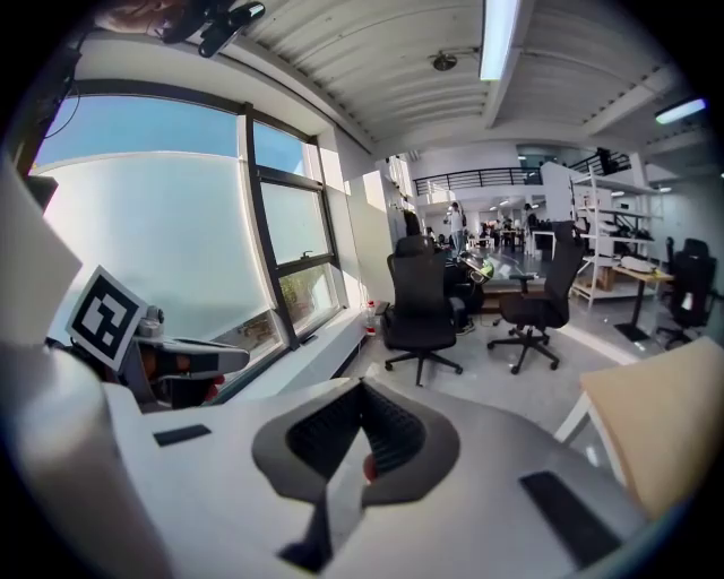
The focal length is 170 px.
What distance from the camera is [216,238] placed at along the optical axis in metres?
0.860

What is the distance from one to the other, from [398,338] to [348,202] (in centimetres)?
141.8

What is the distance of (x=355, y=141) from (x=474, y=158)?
334.2cm

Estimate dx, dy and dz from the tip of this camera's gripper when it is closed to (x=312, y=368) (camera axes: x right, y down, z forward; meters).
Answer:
(-0.371, 0.509, 1.059)

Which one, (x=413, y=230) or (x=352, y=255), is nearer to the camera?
(x=352, y=255)

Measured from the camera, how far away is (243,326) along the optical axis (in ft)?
3.470

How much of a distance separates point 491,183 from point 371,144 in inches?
127.31

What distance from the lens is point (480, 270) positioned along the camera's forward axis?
4.894 feet

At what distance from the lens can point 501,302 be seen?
4.143 ft

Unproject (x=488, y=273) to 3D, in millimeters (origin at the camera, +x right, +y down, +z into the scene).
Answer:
(1230, -188, 1462)

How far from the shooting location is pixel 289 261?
54.89 inches

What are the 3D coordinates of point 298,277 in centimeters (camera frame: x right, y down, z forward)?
(-64.2, -14.1, 158.9)

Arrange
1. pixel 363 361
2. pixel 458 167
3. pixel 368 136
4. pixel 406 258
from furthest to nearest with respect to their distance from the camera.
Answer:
pixel 458 167
pixel 368 136
pixel 363 361
pixel 406 258

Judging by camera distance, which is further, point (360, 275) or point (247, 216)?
point (360, 275)

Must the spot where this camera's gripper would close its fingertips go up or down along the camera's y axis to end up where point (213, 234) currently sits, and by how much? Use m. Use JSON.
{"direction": "up", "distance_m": 0.417}

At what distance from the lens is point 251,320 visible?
1120mm

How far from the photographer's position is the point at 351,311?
194.7 cm

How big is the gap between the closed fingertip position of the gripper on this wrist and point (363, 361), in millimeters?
1641

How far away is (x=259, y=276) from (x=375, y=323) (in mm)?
1207

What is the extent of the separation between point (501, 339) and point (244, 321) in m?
2.154

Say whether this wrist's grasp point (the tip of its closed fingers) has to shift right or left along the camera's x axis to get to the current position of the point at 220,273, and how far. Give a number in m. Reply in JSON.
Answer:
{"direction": "left", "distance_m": 0.916}

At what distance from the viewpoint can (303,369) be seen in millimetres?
1090

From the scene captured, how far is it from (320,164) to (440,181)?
358.0 cm

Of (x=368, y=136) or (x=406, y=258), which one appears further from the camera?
(x=368, y=136)

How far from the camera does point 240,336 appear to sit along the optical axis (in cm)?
103.3

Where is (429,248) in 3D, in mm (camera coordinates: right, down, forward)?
(536, -360, 1320)

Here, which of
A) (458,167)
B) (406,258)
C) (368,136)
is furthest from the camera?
(458,167)
